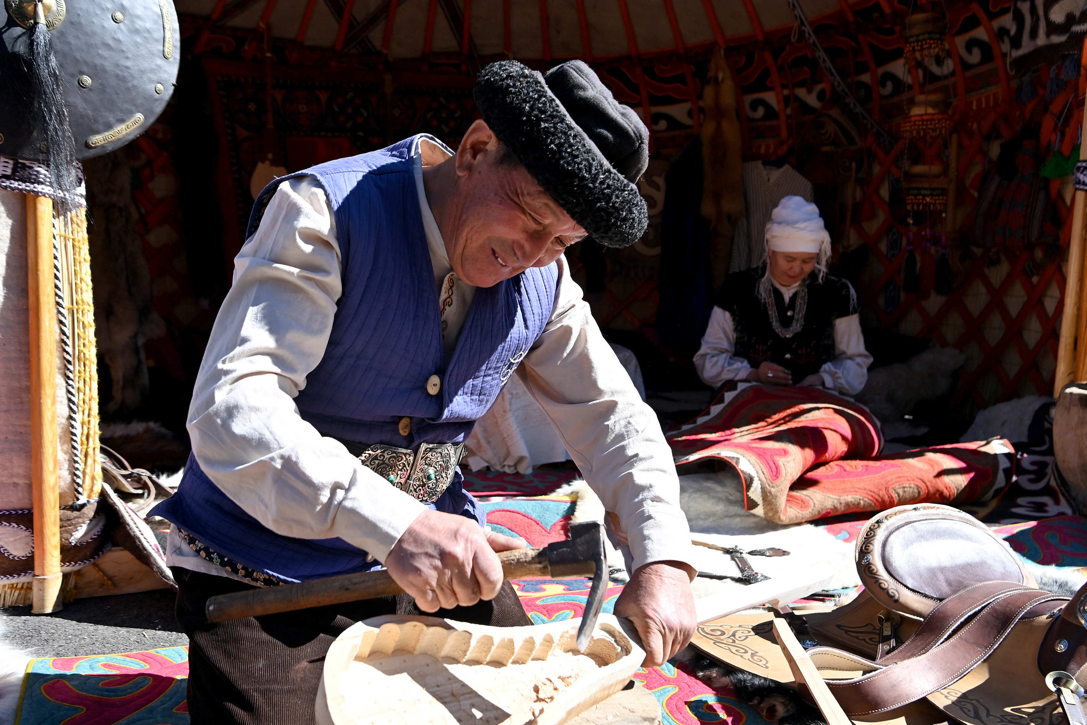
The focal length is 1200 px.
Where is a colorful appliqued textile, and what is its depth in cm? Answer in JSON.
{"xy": [832, 457], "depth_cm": 318.5}
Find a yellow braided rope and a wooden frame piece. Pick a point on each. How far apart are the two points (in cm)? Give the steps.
Yellow braided rope: pixel (83, 345), depth ≈ 231.3 cm
Wooden frame piece: pixel (42, 402), depth ≈ 223.9 cm
Difference across the image ≈ 11.8 cm
Depth difference = 231.3 - 223.9 = 7.4 cm
Distance = √(difference across the image² + depth difference²) = √(11.8² + 7.4²) = 13.9 cm
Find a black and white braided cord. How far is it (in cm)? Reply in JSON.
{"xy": [69, 365], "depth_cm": 228.8}
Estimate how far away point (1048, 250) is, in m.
3.759
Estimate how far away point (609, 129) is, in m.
1.599
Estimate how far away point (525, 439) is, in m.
3.563
